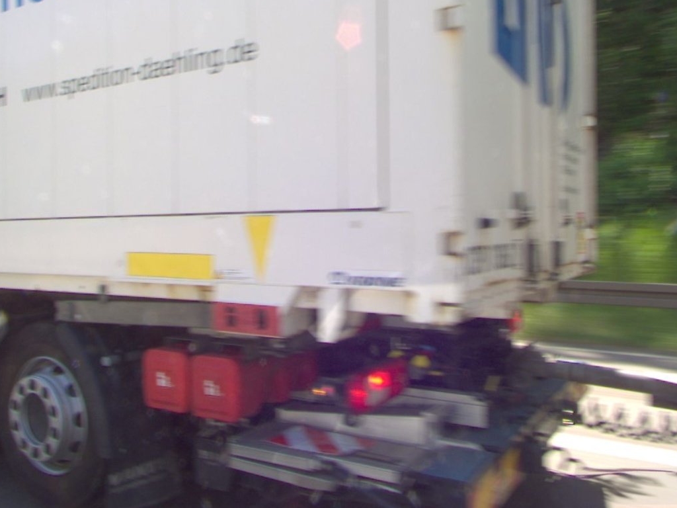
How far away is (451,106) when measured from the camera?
209 centimetres

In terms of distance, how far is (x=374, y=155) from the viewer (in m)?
2.23

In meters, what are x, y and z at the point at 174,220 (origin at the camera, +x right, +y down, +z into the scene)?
(-0.68, -0.13, 2.68)

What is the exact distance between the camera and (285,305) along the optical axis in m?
2.48

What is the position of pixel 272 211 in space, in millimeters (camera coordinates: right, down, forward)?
(-249, -156, 2447)

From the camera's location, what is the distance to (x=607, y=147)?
203 centimetres

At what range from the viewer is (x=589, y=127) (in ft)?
6.20

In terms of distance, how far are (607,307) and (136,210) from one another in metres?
1.94

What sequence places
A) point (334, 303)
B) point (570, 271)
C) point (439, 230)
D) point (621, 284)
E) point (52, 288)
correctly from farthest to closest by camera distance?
1. point (52, 288)
2. point (621, 284)
3. point (334, 303)
4. point (439, 230)
5. point (570, 271)

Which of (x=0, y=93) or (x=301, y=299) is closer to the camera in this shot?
(x=301, y=299)

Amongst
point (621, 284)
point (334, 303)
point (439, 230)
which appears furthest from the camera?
point (621, 284)

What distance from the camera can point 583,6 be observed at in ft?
6.19

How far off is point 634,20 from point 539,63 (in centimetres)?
106

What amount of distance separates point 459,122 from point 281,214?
74cm

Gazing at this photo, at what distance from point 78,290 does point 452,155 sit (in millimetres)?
1967

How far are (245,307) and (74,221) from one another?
3.34 feet

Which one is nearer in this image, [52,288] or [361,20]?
[361,20]

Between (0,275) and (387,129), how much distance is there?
2.28 metres

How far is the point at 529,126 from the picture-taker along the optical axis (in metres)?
1.96

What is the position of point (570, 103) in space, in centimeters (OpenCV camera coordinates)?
(68, -42, 190)

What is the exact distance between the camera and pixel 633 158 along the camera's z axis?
8.91 feet

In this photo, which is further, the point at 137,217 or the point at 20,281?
the point at 20,281

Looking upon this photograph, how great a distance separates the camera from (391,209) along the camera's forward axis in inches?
86.4
